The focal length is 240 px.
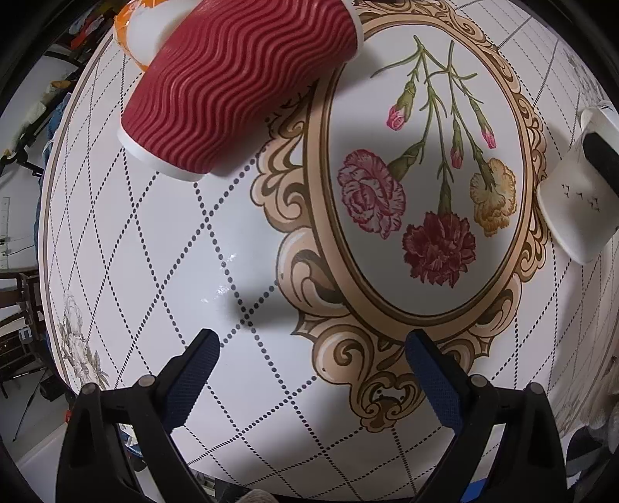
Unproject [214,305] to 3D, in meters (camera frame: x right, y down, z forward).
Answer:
(-0.062, 0.028, 0.142)

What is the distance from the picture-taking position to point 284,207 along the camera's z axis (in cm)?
13.1

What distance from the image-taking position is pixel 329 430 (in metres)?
0.146

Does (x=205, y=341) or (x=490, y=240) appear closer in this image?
(x=205, y=341)

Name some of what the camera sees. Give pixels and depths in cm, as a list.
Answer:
- red ribbed paper cup (236, 85): 7.2 cm
- patterned tabletop (174, 251): 14.0 cm

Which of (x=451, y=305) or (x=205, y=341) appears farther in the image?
(x=451, y=305)

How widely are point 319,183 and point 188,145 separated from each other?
2.88 inches

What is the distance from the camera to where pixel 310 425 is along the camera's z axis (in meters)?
0.146

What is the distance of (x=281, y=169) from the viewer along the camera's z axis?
0.129m

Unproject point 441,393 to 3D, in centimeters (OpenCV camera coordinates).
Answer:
(4.9, 5.0, 7.0)

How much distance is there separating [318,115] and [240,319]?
0.440 feet

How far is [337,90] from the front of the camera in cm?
12.0

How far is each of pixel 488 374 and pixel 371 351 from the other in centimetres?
10.5

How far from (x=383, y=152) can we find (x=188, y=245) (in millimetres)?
133

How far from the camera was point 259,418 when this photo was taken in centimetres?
15.0

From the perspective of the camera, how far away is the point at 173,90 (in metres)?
0.064

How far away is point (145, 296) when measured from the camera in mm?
146

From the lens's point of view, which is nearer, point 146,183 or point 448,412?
point 448,412
